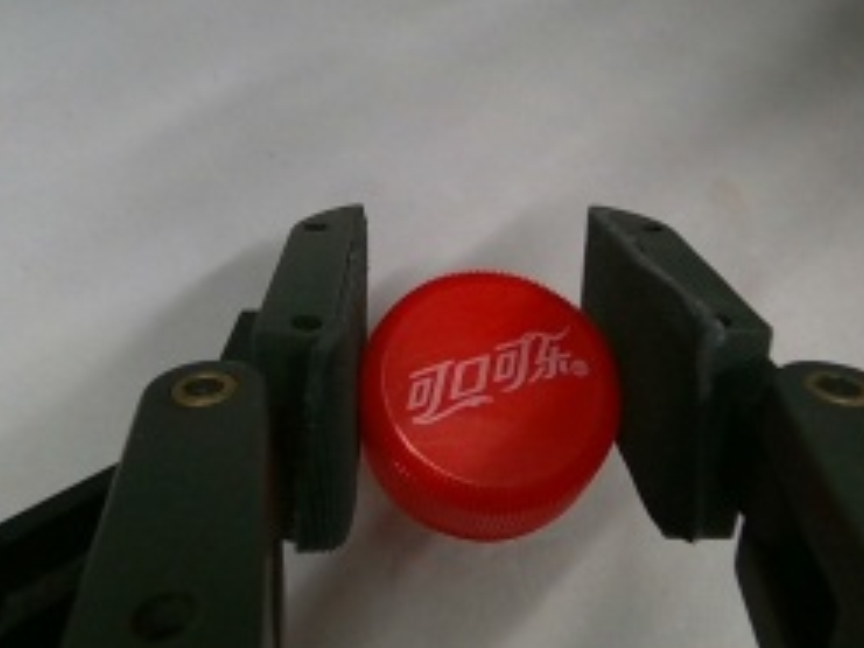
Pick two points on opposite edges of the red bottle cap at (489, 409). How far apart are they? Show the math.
Actual size ≈ 3.3 cm
Endpoints: (489, 271), (489, 541)
Size in pixels = 541 − 271 = 270 px
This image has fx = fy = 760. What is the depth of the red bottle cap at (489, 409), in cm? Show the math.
Distance = focal length × actual size ÷ size in pixels = 760 × 3.3 ÷ 270 = 9.3 cm
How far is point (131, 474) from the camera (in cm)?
6.2
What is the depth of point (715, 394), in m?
0.08
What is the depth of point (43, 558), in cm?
6.8
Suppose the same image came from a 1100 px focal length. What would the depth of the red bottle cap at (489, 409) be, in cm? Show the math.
Distance = focal length × actual size ÷ size in pixels = 1100 × 3.3 ÷ 270 = 13.4 cm
